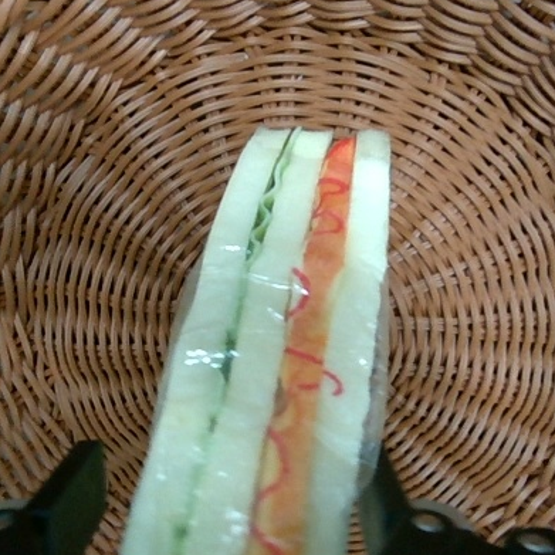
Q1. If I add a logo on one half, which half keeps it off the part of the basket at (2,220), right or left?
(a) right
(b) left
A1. a

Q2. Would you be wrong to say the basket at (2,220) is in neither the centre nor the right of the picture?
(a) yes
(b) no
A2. b

